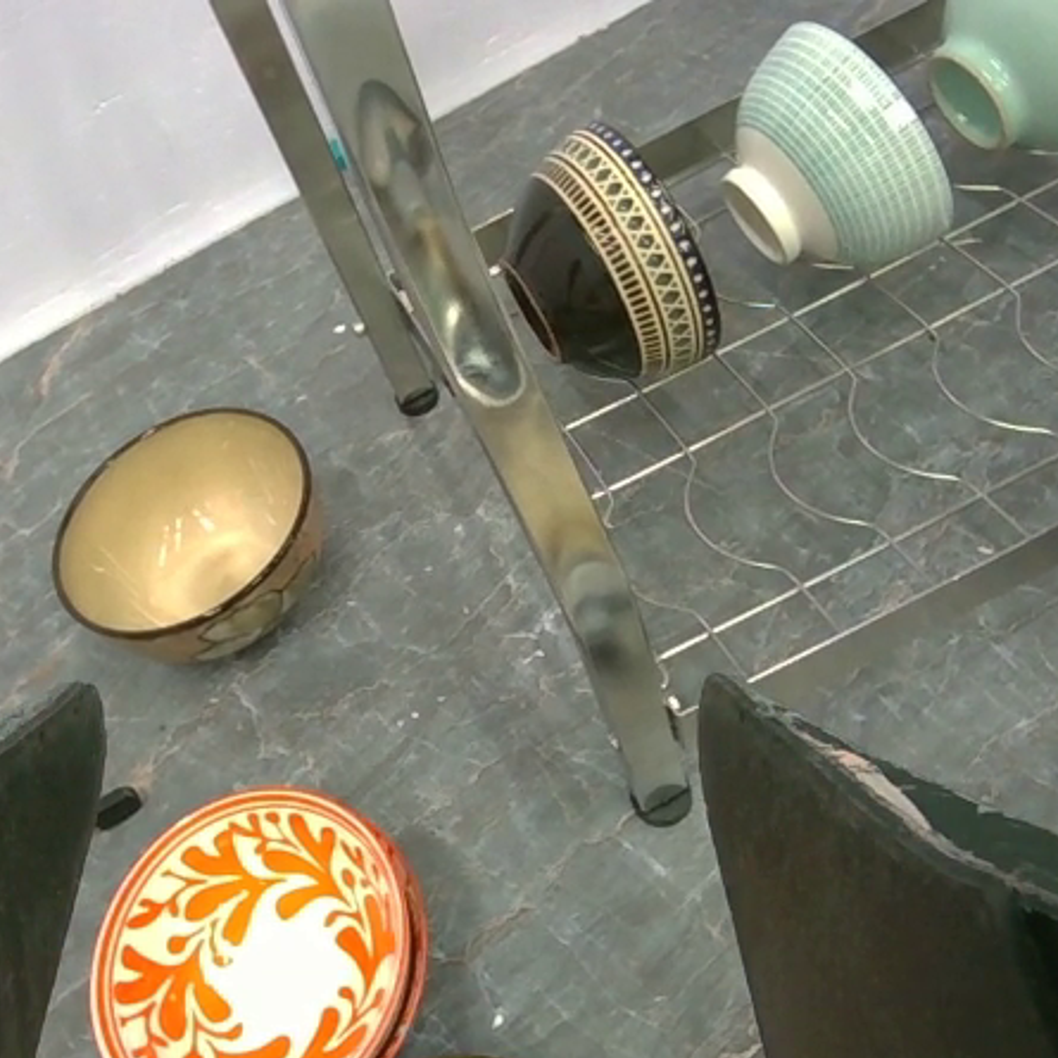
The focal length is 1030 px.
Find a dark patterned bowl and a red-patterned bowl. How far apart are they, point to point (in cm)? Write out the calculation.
Dark patterned bowl: at (607, 274), depth ≈ 40.1 cm
Red-patterned bowl: at (250, 1004), depth ≈ 37.5 cm
Difference across the image ≈ 30.6 cm
Depth difference = 40.1 - 37.5 = 2.6 cm
Total distance = √(difference across the image² + depth difference²) = √(30.6² + 2.6²) = 30.7 cm
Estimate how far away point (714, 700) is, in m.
0.141
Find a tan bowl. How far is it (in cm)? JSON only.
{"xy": [189, 545], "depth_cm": 52.0}
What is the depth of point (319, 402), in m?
0.584
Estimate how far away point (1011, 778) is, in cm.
36.5
